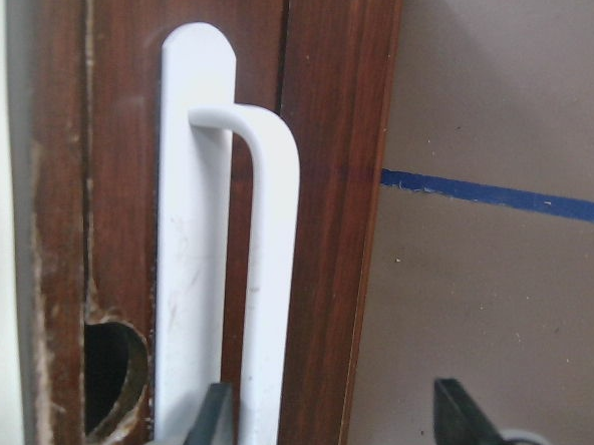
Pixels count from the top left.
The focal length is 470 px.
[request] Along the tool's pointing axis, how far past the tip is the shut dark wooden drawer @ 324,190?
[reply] Around 2.8 inches
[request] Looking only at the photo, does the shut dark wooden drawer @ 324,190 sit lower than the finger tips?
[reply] No
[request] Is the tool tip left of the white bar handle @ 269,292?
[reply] No
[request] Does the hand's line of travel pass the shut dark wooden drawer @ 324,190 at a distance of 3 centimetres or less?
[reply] No
